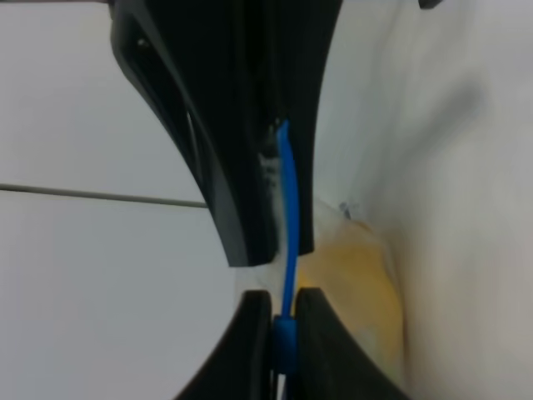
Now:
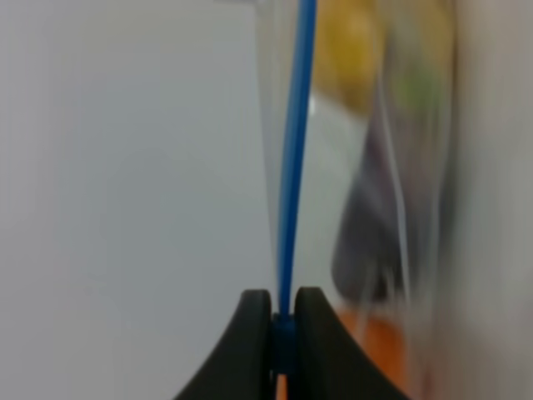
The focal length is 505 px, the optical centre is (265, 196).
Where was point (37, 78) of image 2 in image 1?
out of view
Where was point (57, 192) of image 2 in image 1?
out of view
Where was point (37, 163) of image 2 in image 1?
out of view
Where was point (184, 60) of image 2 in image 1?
[142, 295]
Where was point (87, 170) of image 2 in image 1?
out of view
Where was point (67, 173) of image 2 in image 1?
out of view
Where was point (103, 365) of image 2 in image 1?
out of view
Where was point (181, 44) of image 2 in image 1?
[141, 279]
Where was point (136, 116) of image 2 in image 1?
[84, 350]
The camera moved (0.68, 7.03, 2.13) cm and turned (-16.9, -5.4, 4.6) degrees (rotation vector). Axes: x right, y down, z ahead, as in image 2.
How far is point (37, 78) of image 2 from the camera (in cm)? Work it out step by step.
Same point in image 1: out of view, so can't triangulate
Estimated depth ≈ 40.9 cm
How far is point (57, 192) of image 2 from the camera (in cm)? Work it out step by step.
Same point in image 1: out of view, so can't triangulate
Estimated depth ≈ 39.7 cm
